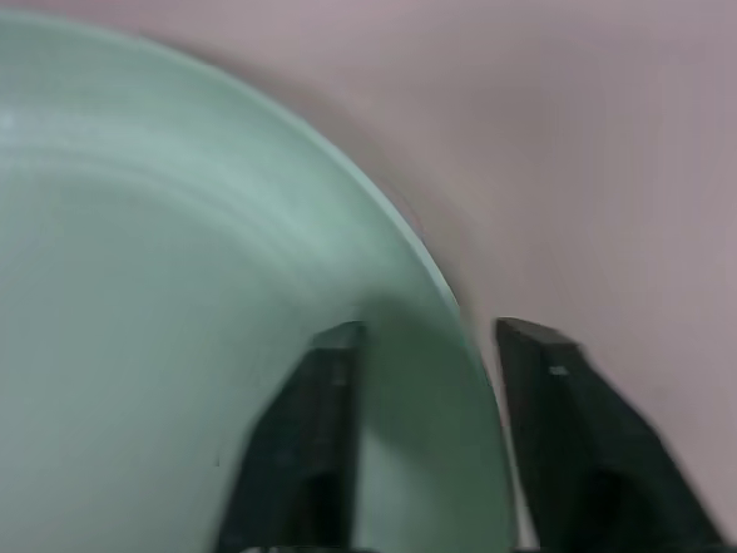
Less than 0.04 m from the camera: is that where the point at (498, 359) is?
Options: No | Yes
No
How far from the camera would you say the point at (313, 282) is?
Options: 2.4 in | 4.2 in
4.2 in
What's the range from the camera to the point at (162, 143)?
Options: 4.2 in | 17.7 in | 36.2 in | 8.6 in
4.2 in
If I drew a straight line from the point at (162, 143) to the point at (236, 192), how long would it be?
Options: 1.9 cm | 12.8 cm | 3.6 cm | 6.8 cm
1.9 cm
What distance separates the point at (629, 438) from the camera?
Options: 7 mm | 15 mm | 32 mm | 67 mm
67 mm
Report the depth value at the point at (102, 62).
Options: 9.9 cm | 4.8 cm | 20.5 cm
9.9 cm
